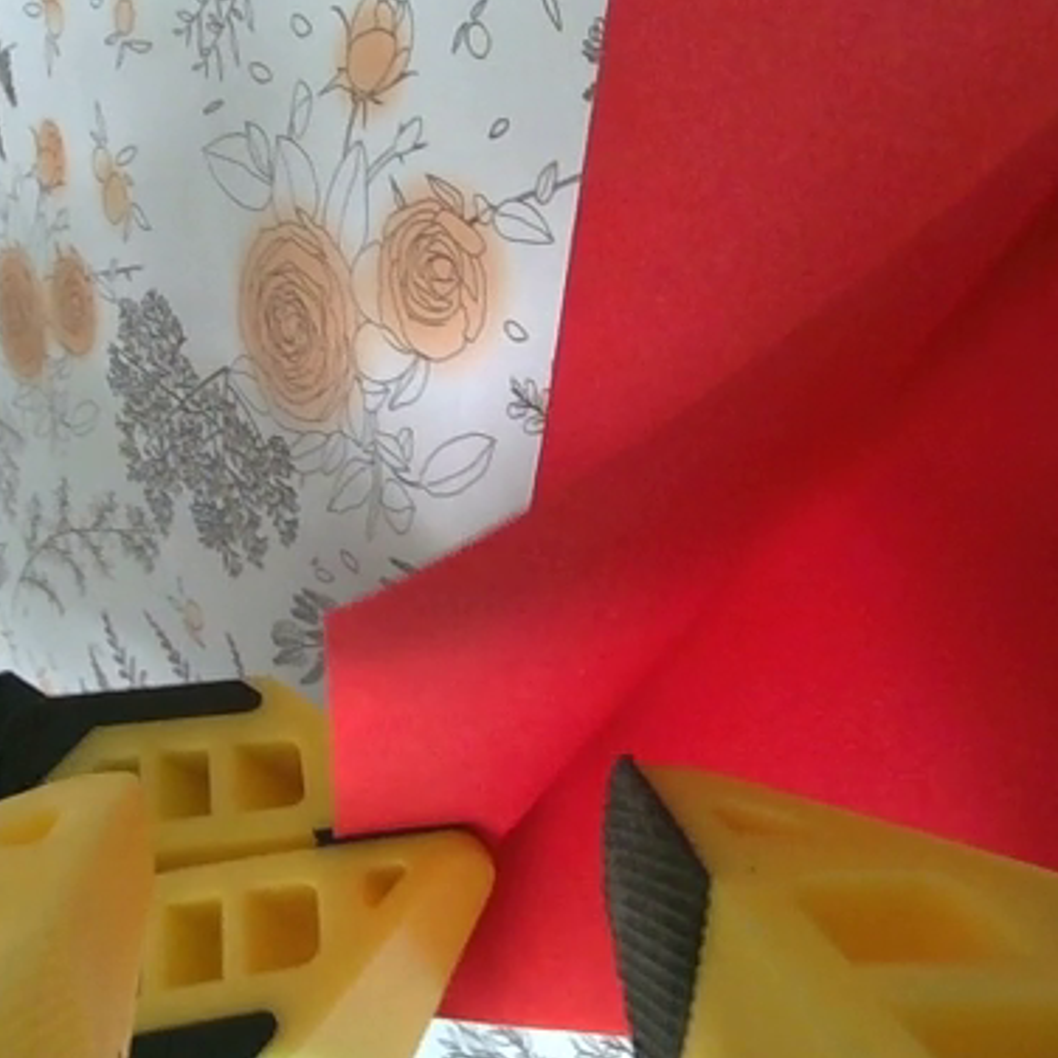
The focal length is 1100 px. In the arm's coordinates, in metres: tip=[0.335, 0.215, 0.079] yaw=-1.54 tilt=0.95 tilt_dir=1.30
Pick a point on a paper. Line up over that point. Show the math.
Paper: at (868, 344)
Going straight down, the gripper lands at: (798, 633)
Offset right in the picture ≈ 0.006 m
Offset up in the picture ≈ 0.036 m
Picture right, in the arm's axes = (cos(yaw), sin(yaw)) = (cos(-1.54), sin(-1.54)) = (0.031, -1.000)
Picture up, in the arm's axes = (-sin(yaw), cos(yaw)) = (1.000, 0.031)
Move = offset right · picture right + offset up · picture up = 0.006 · (0.031, -1.000) + 0.036 · (1.000, 0.031) = (0.036, -0.005) m
New position = tip + move = (0.335, 0.215) + (0.036, -0.005) = (0.371, 0.210) m
Length of the move = √(0.036² + (-0.005)²) = 0.036 m
Lined up already (within 0.02 m)? 0.036 ≥ 0.02, so no
